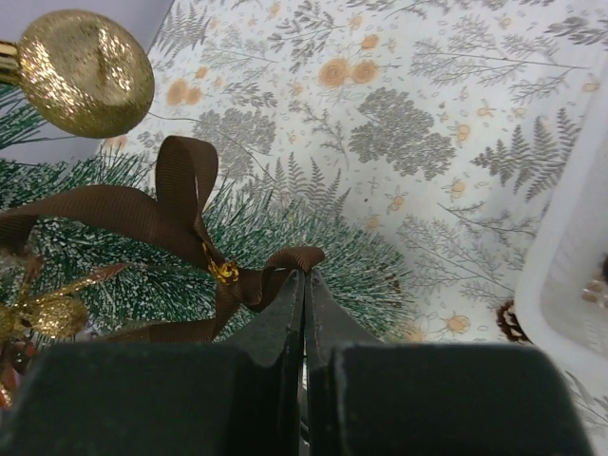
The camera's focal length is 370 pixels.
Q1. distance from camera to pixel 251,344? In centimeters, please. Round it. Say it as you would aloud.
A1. eight centimetres

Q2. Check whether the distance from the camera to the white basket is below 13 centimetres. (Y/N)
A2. N

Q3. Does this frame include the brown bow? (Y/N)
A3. Y

